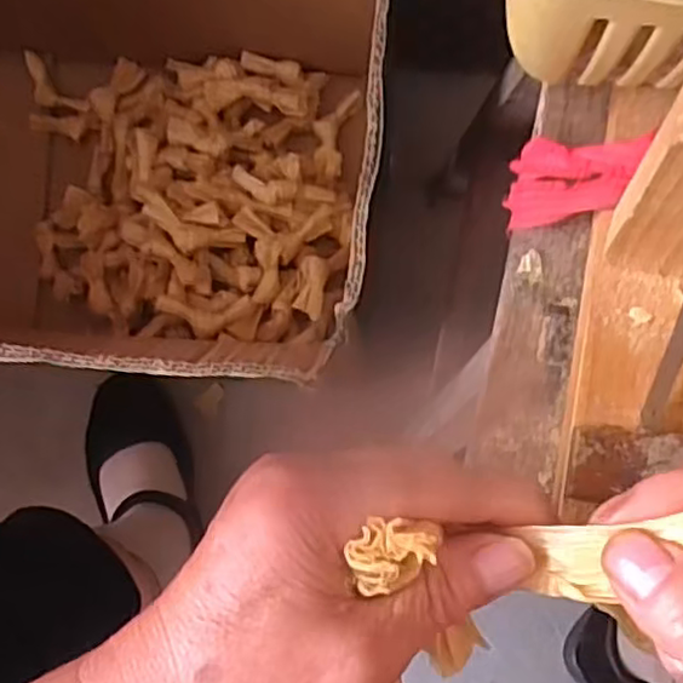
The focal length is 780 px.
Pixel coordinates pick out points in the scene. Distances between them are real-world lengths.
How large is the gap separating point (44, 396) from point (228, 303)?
0.702 ft

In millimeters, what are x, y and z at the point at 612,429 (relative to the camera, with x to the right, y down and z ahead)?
(101, 34, 290)

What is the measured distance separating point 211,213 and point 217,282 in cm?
5.3

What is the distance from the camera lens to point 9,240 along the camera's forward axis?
0.718 m

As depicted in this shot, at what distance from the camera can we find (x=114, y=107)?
28.53 inches

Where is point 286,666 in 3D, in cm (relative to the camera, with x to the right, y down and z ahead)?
(-1.4, 8.1, 18.2)

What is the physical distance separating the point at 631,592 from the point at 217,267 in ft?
1.624

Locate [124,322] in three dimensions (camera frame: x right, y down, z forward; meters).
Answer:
(-0.176, -0.010, 0.643)

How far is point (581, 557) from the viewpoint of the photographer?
0.206 meters

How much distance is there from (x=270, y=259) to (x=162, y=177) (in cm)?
12.7

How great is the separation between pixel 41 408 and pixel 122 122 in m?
0.258

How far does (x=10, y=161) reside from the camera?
2.396 feet

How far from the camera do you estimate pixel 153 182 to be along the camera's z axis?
66.3cm

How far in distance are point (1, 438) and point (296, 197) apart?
1.137ft

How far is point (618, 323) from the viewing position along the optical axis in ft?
1.013

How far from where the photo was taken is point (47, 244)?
0.719 meters

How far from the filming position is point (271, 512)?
19.2 centimetres

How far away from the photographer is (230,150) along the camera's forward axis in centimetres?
67.4
